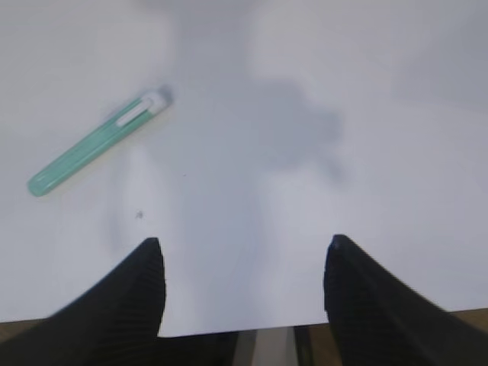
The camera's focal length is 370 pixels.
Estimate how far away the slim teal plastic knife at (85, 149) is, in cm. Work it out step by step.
Real span ≈ 12.6 cm
Endpoints: (29, 190), (166, 93)
Span in pixels = √((166 - 29)² + (190 - 93)²) = 168 px
Depth = focal length · real span / span in pixels = 370 · 12.6 / 168 = 27.8 cm
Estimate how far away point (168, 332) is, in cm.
28.6
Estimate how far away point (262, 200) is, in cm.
26.8
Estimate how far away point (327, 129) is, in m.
0.258
